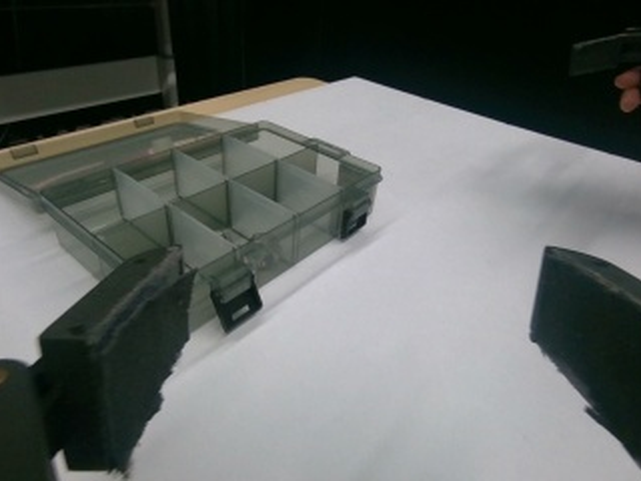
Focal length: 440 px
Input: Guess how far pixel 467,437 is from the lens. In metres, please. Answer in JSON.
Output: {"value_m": 0.208}
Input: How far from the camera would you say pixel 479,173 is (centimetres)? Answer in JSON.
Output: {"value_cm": 44.6}
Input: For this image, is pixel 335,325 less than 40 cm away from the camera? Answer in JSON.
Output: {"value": true}
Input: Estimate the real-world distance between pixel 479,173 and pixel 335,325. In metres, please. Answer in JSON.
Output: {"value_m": 0.271}
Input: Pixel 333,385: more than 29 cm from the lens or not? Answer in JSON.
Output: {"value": false}
